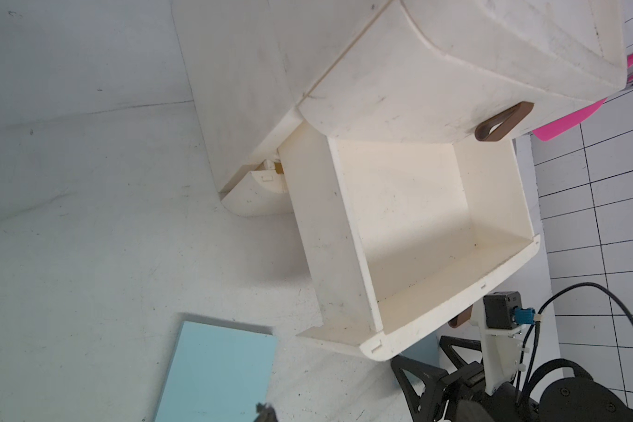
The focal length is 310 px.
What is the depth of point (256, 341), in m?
0.275
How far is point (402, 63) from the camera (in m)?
0.123
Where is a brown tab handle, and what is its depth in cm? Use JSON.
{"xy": [507, 117], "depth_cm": 21.3}
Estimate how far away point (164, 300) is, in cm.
24.2
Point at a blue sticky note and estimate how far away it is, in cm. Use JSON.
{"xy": [222, 362], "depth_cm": 25.6}
